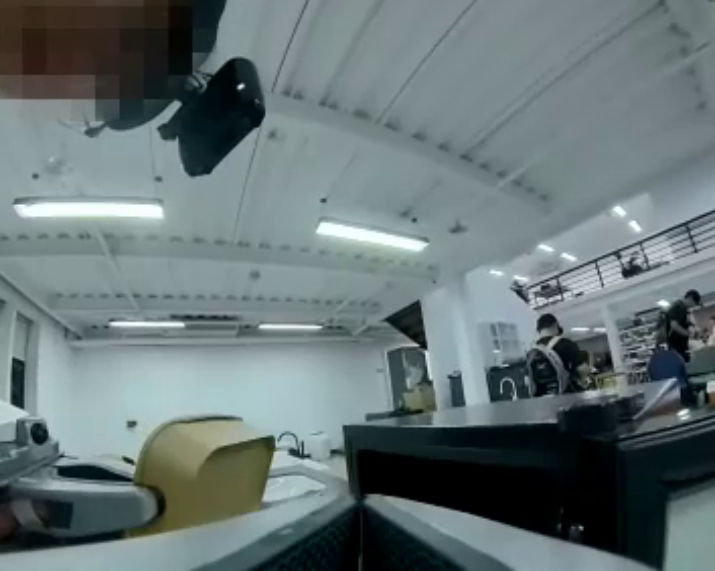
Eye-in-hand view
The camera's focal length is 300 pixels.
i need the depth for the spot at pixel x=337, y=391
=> Close to 5.63 meters.
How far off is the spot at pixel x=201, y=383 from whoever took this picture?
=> That's 5.04 meters.
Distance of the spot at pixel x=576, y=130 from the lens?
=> Roughly 2.15 meters.
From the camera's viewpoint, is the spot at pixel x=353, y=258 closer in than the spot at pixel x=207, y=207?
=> No
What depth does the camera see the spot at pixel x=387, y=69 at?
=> The camera is 1.75 meters from the spot at pixel x=387, y=69.
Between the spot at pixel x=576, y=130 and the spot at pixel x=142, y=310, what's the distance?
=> Around 5.84 meters.
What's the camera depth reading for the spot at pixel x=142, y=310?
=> About 4.34 meters from the camera.
